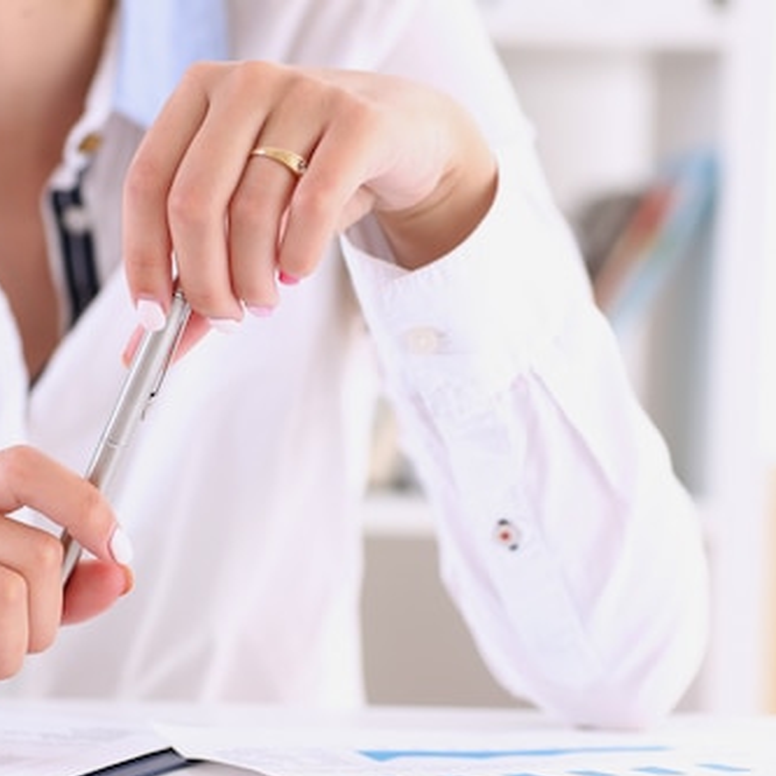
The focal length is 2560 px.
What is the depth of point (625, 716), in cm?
112.9
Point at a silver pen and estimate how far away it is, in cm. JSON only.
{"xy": [131, 408], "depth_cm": 95.0}
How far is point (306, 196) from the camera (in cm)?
96.8
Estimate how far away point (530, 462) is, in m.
1.15
